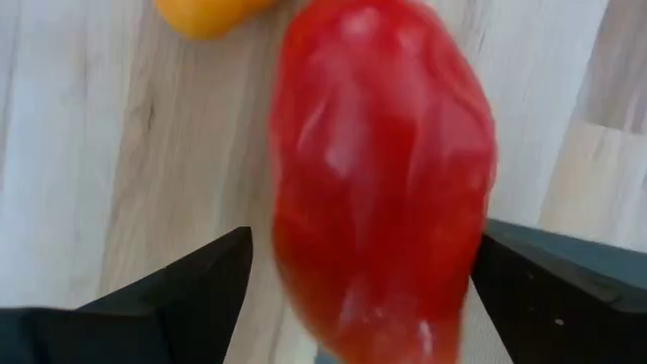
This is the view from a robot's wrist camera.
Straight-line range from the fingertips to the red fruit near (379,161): 34 mm.
